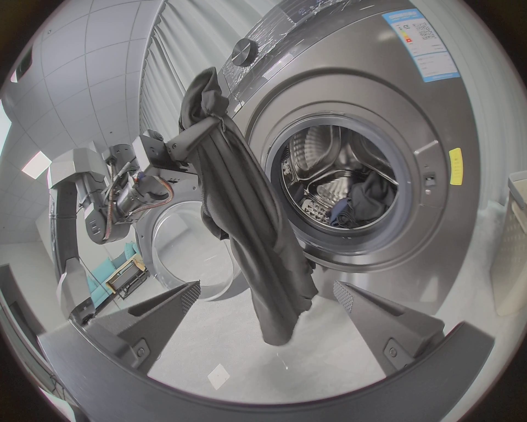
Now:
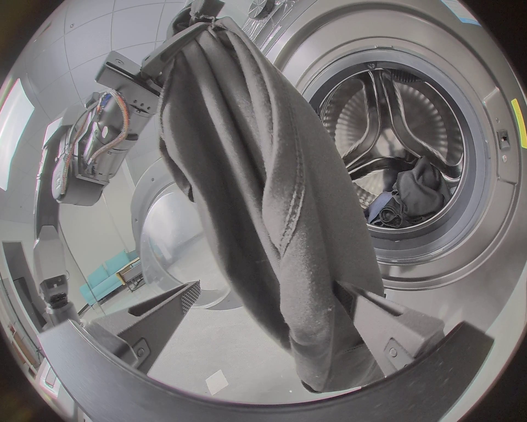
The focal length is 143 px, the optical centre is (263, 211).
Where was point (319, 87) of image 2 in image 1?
[287, 138]
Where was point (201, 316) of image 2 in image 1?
[202, 310]
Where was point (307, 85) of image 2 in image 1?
[279, 134]
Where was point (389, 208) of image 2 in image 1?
[344, 213]
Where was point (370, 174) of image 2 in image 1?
[333, 181]
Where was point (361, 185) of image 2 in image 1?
[327, 188]
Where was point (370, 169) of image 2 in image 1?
[333, 177]
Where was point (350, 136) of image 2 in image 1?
[317, 147]
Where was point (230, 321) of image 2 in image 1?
[227, 310]
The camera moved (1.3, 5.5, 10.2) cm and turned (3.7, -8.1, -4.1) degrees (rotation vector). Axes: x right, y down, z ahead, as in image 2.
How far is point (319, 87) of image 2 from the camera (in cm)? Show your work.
Match in image 1: (287, 138)
Lens distortion: too large to triangulate
Depth by eye ≈ 15.7 cm
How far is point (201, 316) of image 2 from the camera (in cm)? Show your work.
Match in image 1: (202, 310)
Lens distortion: too large to triangulate
Depth by eye ≈ 69.4 cm
